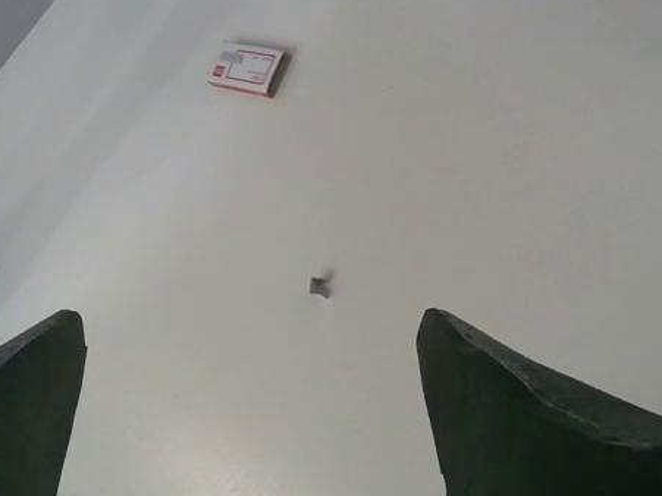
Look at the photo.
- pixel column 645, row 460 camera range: 70 mm
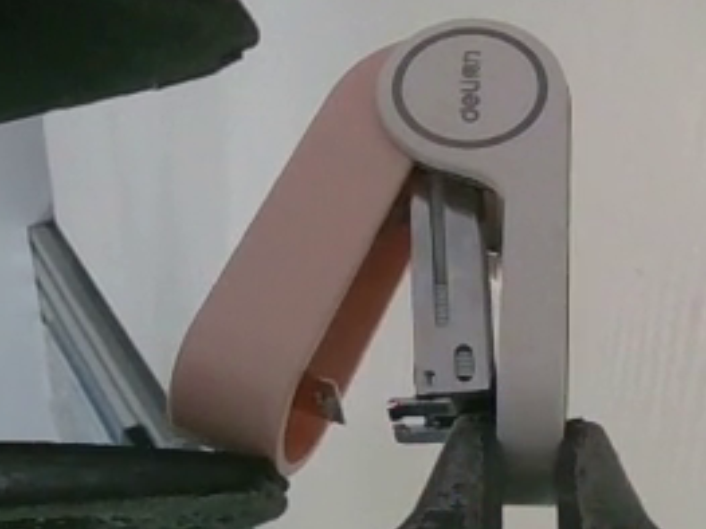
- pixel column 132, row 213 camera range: 587 mm
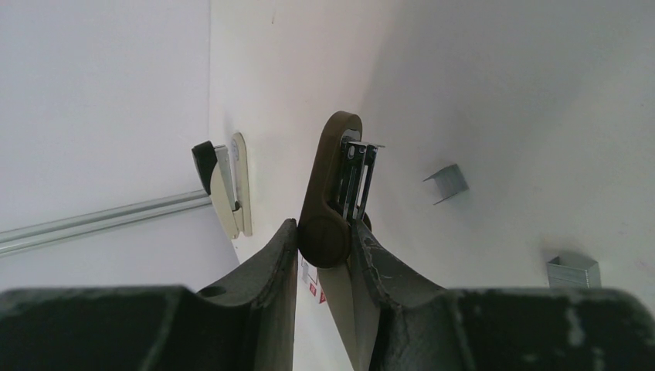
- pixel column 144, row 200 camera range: 664 mm
